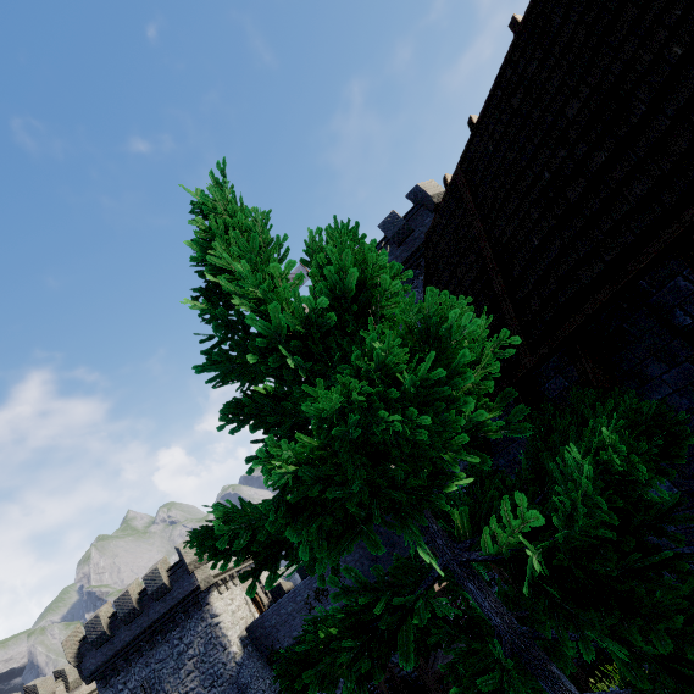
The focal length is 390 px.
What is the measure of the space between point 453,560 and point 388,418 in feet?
5.62

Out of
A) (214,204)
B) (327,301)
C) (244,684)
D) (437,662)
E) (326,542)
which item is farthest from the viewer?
(244,684)

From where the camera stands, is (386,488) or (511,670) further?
(511,670)

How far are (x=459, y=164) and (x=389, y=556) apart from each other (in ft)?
76.9

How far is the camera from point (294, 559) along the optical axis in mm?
2830

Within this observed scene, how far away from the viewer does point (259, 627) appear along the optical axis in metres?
25.9

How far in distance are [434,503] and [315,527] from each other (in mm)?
970

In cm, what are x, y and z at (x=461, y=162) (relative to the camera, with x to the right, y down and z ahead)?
(184, -296, 628)

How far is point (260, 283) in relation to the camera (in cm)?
269

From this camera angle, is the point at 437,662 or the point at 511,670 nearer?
the point at 511,670

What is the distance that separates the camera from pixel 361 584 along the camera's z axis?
302 centimetres

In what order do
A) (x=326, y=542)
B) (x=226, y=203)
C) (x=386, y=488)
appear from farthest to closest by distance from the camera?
1. (x=226, y=203)
2. (x=386, y=488)
3. (x=326, y=542)

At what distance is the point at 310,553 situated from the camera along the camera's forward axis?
9.57 feet

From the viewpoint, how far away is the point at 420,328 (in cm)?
226

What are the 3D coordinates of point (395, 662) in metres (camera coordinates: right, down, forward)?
(2.90, 18.80, 22.97)

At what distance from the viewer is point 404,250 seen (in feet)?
76.3

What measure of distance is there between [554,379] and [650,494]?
3.33 m

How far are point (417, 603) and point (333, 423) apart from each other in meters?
2.05

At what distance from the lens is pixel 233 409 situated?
3.75m

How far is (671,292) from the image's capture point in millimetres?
3441

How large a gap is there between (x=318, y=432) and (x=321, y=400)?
18 cm

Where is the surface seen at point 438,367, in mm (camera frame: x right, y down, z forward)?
(537, 122, 2285)
